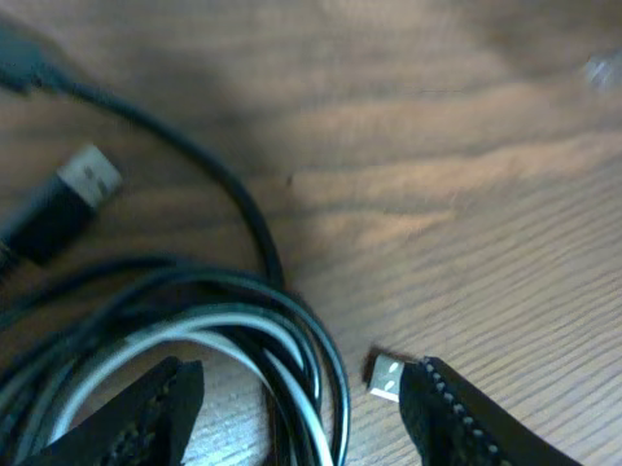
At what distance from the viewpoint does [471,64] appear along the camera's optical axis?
0.177m

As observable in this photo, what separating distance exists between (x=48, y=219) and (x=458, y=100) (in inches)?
6.02

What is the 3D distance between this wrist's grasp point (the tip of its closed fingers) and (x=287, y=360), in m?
0.034

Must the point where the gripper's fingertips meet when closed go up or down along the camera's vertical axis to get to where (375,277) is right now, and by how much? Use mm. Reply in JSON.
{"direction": "up", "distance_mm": 18}

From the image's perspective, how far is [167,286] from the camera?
0.406 feet

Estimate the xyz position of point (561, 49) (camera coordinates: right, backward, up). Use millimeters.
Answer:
(117, -197, 86)

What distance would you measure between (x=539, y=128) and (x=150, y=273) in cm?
17.0

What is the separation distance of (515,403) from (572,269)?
0.206 feet

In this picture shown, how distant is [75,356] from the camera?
4.33 inches

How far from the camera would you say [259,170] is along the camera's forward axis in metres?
0.140

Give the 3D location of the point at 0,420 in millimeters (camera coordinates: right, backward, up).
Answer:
(-78, -103, -47)

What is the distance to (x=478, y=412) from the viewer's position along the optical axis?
68 mm

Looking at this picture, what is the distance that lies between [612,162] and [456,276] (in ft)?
0.350

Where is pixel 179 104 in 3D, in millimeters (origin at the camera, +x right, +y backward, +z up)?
(-42, -134, 41)

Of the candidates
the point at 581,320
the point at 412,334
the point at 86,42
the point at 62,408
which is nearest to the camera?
the point at 62,408

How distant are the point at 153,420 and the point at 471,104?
163mm

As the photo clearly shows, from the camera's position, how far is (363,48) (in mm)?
160

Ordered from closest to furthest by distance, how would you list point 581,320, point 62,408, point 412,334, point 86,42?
point 62,408
point 86,42
point 412,334
point 581,320

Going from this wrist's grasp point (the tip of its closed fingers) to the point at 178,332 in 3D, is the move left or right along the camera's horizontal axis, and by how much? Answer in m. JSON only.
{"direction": "left", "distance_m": 0.034}

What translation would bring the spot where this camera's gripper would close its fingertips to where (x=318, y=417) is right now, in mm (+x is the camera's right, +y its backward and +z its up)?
(5, -34, -23)

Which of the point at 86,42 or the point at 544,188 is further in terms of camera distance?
the point at 544,188

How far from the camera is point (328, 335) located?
0.137 m

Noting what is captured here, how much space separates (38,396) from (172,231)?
0.055m

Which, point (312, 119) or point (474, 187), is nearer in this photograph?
point (312, 119)

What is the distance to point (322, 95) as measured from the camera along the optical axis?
5.96 inches

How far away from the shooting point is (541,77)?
19.0cm

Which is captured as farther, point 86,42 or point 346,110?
point 346,110
